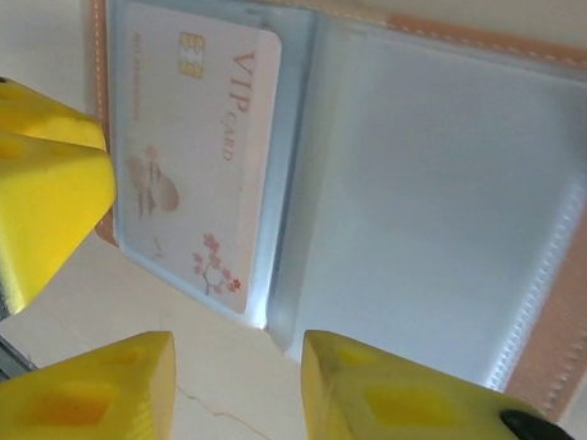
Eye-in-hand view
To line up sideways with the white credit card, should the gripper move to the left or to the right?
left
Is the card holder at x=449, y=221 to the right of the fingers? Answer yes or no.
yes
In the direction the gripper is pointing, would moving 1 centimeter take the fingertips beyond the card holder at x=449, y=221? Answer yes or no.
no
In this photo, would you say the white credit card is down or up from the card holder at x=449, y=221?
up
